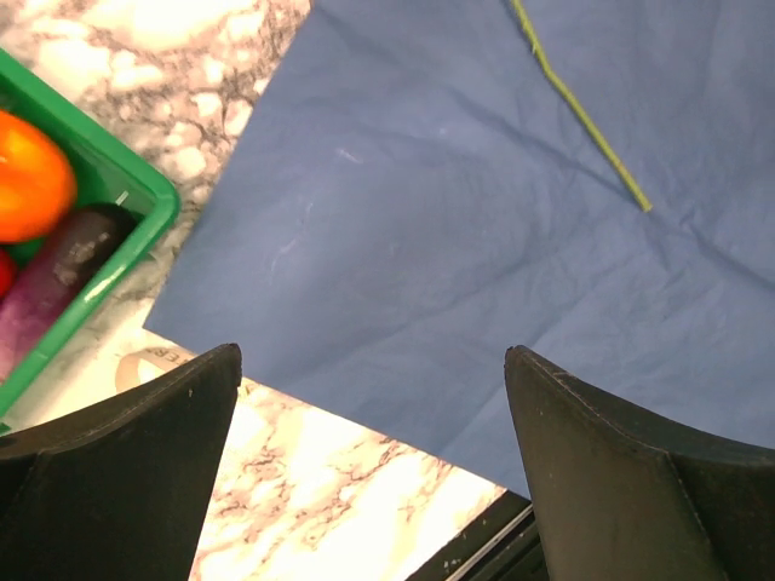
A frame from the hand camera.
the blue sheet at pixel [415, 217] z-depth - 37 centimetres
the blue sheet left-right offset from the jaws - 3 centimetres to the right
